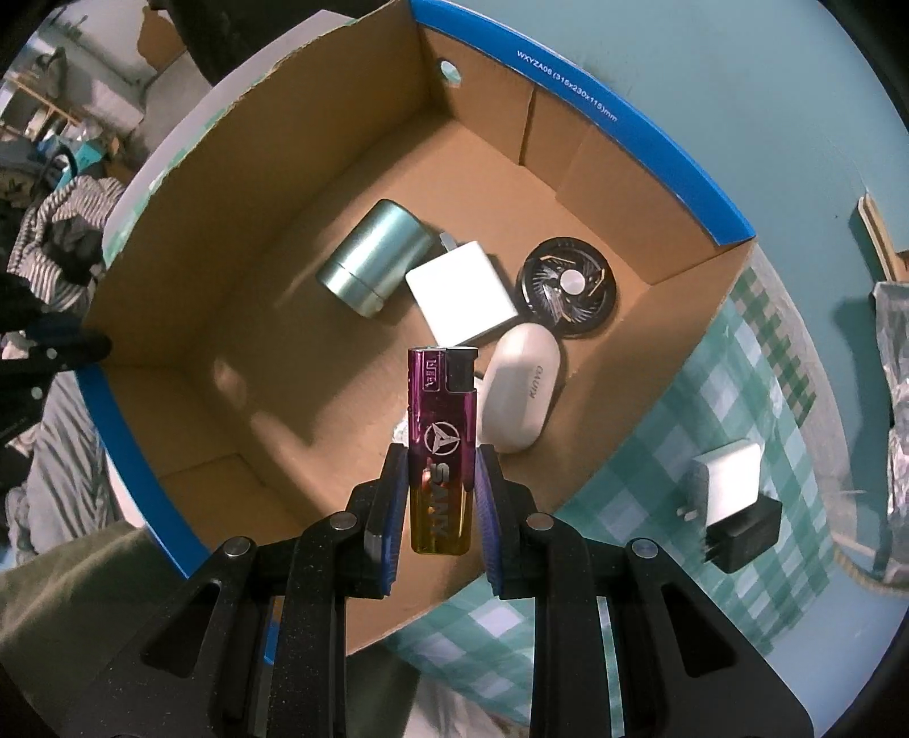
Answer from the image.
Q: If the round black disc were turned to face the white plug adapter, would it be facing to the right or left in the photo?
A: right
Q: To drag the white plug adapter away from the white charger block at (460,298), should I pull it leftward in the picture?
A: no
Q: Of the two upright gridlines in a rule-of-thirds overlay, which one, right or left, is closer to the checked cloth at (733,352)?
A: right
